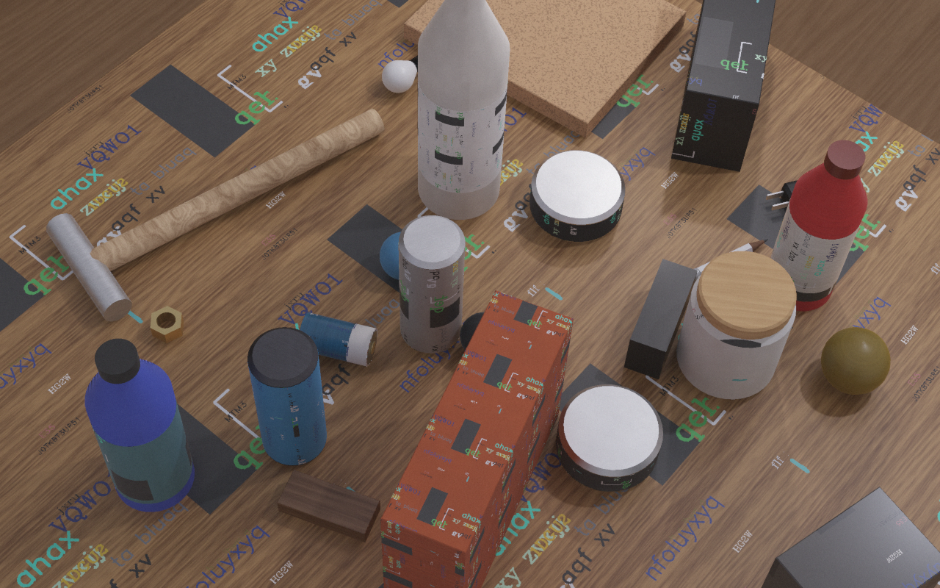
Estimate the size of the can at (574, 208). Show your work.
True size ≈ 8.8 cm
Edges: (570, 241), (583, 150)
Apparent size = √((583 − 570)² + (241 − 150)²) = 92 px
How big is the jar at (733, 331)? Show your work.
True size ≈ 12.7 cm
Edges: (712, 396), (760, 254)
Apparent size = √((760 − 712)² + (396 − 254)²) = 150 px
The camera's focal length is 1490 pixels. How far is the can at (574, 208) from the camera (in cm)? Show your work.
Depth = focal length × true size ÷ apparent size = 1490 × 8.8 ÷ 92 = 142.5 cm
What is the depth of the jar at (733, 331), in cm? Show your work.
Depth = focal length × true size ÷ apparent size = 1490 × 12.7 ÷ 150 = 126.2 cm
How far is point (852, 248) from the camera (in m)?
1.35
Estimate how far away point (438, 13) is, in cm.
119.3
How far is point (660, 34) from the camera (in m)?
1.46
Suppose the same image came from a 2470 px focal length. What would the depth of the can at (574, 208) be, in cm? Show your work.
Depth = focal length × true size ÷ apparent size = 2470 × 8.8 ÷ 92 = 236.3 cm
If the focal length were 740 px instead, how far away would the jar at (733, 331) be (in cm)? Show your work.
Depth = focal length × true size ÷ apparent size = 740 × 12.7 ÷ 150 = 62.7 cm
